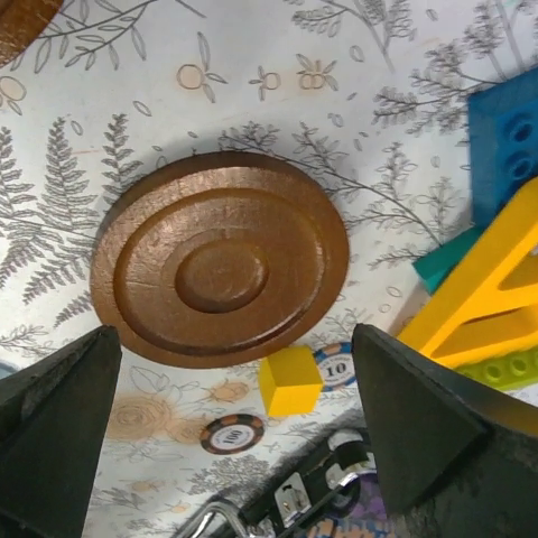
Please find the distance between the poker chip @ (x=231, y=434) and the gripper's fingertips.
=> 16.6cm
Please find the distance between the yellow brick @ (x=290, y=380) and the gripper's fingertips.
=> 10.0cm
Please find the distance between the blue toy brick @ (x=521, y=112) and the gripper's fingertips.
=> 12.8cm
